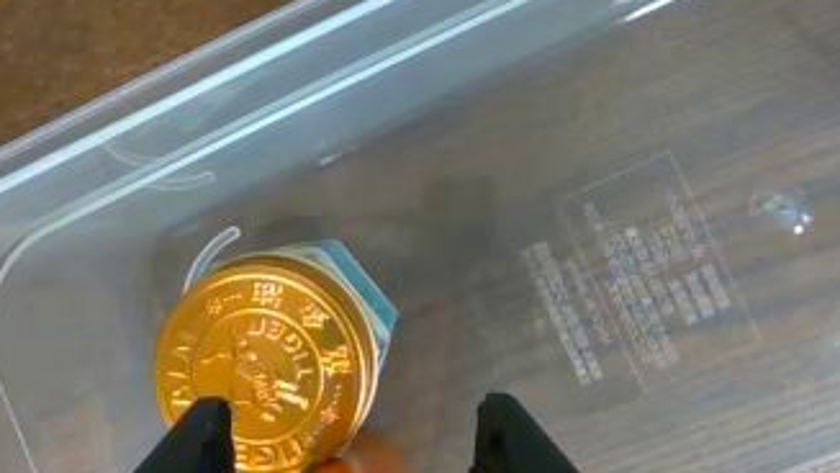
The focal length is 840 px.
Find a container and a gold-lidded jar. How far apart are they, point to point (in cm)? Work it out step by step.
Container: at (725, 129), depth ≈ 19.5 cm
Gold-lidded jar: at (273, 340), depth ≈ 14.1 cm
Gap in the image plane ≈ 10.6 cm
Depth gap = 19.5 - 14.1 = 5.4 cm
Straight-line distance = √(gap in the image plane² + depth gap²) = √(10.6² + 5.4²) = 11.9 cm
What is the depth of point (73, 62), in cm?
21.2
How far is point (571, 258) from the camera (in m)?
0.196
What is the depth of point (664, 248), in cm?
19.5
